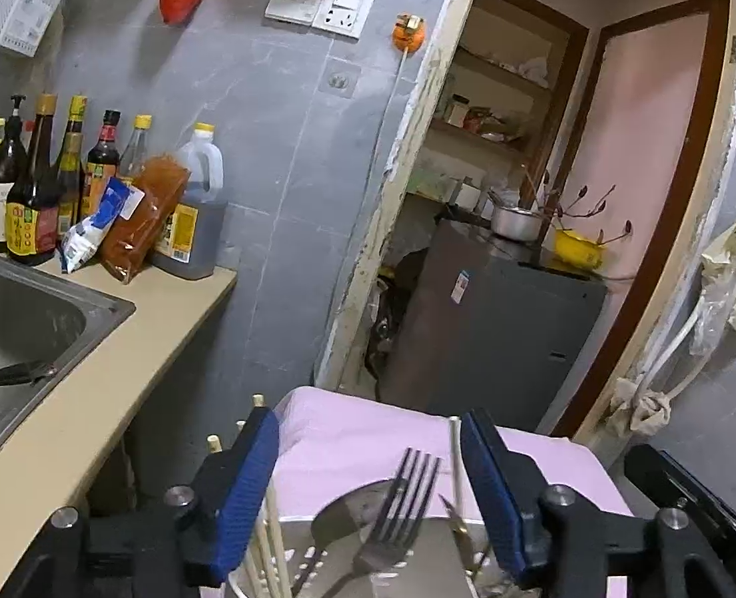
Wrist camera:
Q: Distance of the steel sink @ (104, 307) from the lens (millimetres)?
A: 469
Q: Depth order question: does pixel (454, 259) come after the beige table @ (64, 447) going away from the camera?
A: yes
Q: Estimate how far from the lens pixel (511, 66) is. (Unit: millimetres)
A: 1723
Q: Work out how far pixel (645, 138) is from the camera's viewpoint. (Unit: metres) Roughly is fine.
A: 1.16
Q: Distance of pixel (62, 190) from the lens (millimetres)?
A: 531
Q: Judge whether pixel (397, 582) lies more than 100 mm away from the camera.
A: yes
